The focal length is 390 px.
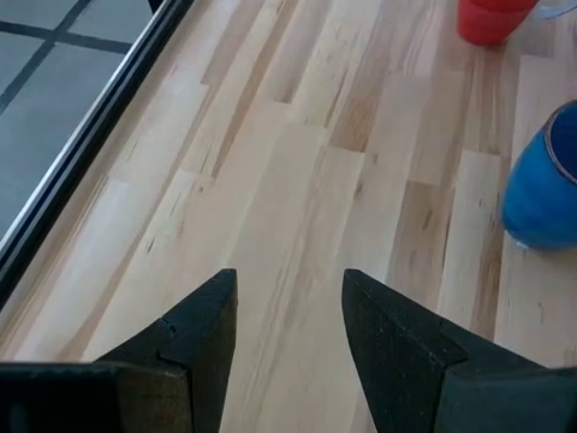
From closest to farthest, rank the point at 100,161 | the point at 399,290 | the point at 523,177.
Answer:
the point at 523,177, the point at 399,290, the point at 100,161

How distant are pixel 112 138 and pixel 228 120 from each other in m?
0.131

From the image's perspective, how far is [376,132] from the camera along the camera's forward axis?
1.331ft

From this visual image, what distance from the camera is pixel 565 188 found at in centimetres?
26.1

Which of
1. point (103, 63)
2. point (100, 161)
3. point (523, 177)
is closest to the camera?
point (523, 177)

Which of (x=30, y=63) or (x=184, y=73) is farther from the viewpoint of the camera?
(x=30, y=63)

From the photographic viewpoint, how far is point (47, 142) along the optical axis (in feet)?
4.958

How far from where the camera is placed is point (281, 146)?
0.403 meters

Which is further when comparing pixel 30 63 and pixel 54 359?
pixel 30 63

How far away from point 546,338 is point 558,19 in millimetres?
372

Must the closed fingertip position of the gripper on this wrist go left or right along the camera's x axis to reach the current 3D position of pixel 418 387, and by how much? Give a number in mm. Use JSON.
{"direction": "right", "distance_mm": 21}

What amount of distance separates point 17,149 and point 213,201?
5.092ft

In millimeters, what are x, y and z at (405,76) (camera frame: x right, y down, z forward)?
(128, -154, 439)

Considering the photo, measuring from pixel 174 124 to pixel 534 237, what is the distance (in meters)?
0.355

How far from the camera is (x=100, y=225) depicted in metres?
0.368

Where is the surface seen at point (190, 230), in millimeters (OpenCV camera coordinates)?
(-93, 13, 363)

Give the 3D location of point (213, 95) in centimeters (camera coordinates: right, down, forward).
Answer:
(-8.6, -13.8, 43.9)

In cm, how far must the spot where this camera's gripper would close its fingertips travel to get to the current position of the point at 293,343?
21.9

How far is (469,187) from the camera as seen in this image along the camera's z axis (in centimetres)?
37.2

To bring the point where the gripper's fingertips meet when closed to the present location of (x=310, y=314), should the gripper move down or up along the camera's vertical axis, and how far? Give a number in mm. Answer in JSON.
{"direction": "down", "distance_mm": 61}

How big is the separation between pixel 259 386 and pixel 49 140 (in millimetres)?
1610

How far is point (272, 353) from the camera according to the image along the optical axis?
31.0cm

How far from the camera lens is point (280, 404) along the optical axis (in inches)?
11.53

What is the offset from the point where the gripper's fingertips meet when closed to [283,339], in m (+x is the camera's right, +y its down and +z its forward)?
(-0.007, 0.080, 0.205)

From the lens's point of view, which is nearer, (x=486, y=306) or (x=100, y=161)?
(x=486, y=306)

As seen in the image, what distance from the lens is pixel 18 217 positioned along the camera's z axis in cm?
36.4
